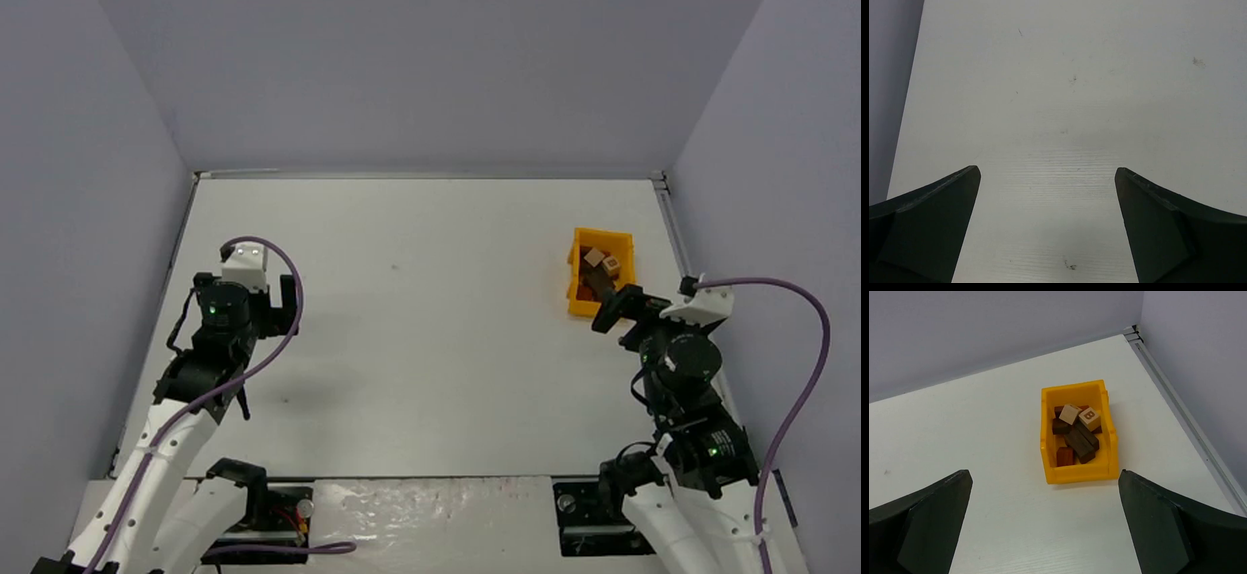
Query: How far ahead of your fingertips is the metal rail at (1187, 414), counting only the way the gripper faces, in centimetres? Just the number.
Result: 27.5
Query: gripper to the metal rail at (1187, 414): go left or go right?
Result: right
Query: What's the lateral misalignment of the small yellow bin at (1076, 473) relative to the jaws, in centimetres?
Result: 5.5 right
